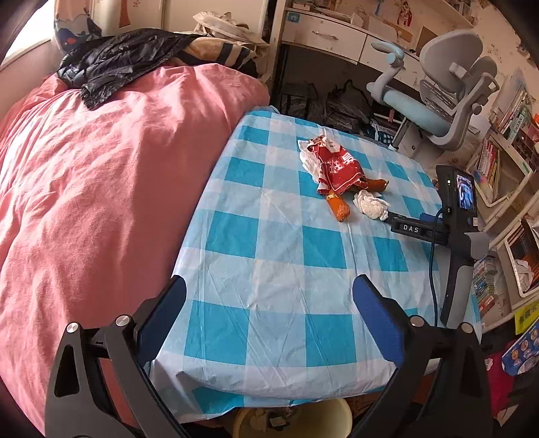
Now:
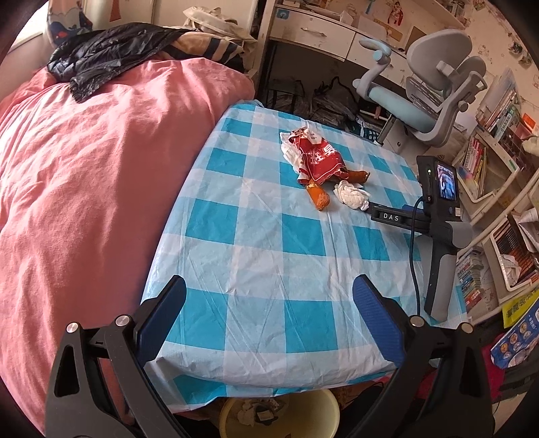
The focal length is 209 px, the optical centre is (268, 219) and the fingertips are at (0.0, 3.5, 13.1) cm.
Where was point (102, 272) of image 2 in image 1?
[121, 287]
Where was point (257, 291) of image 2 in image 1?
[278, 306]
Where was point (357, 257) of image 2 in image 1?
[377, 269]
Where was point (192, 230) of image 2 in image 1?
[212, 244]
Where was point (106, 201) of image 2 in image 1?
[123, 213]
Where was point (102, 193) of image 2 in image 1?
[118, 205]
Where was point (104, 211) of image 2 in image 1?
[120, 224]
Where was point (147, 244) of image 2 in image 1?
[166, 258]
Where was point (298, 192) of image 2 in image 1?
[318, 202]
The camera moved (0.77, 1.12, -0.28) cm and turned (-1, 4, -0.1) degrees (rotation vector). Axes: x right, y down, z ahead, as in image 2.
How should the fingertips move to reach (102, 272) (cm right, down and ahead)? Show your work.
In image 1: (121, 287)
Lens distortion: too large to triangulate
Depth ≈ 15.6 cm
Right of the camera ≈ -16.7 cm
Down from the camera ≈ 5.3 cm
From the fingertips = (right, down, depth) − fingertips = (-16.7, 5.3, 15.6) − (0.0, 3.5, 13.1) = (-16.7, 1.8, 2.5) cm
Is that point where the fingertips would close? no
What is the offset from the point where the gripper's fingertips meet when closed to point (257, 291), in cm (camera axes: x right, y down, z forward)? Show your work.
In image 1: (278, 306)
Lens distortion: too large to triangulate
Depth ≈ 20.1 cm
Right of the camera ≈ -1.1 cm
Down from the camera ≈ 7.3 cm
From the fingertips = (right, down, depth) − fingertips = (-1.1, 7.3, 20.1) − (0.0, 3.5, 13.1) = (-1.1, 3.8, 7.0) cm
Is that point where the fingertips would close? no
